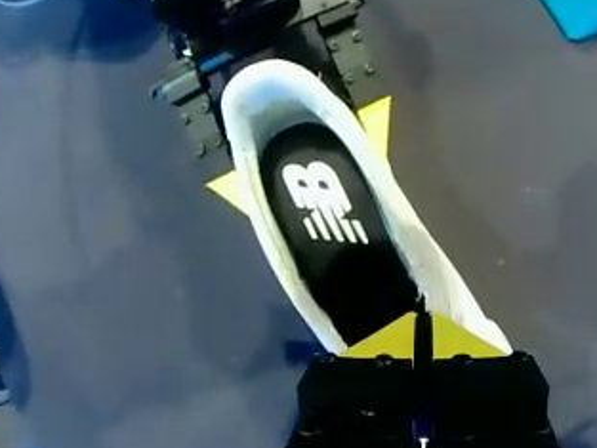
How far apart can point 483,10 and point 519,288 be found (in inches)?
8.67

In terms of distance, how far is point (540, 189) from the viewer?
245 mm

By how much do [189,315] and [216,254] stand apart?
5.1cm

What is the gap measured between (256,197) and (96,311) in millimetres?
206

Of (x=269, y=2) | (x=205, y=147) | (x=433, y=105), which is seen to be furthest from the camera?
(x=433, y=105)

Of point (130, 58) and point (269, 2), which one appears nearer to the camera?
point (269, 2)

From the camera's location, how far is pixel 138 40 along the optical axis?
0.32 m

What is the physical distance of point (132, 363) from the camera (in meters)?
0.29

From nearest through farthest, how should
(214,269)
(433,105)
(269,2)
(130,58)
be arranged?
(269,2) → (433,105) → (214,269) → (130,58)

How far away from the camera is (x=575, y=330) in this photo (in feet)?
0.76

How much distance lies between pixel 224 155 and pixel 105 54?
0.673 feet

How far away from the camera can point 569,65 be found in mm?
245

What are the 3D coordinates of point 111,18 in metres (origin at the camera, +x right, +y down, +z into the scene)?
(-0.198, -0.182, 0.326)

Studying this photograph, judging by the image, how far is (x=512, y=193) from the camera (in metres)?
0.25

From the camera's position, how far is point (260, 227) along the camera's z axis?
0.19 m

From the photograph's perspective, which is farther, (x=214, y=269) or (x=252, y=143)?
(x=214, y=269)

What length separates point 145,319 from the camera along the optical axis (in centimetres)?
29.2

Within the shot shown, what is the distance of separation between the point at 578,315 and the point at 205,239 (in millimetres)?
275

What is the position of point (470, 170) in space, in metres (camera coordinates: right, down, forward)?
(0.117, -0.036, 0.256)

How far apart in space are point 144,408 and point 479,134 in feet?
1.11

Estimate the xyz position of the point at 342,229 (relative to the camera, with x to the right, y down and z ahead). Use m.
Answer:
(0.025, 0.003, 0.231)

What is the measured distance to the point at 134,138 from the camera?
0.30 metres

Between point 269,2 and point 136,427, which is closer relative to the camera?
point 269,2
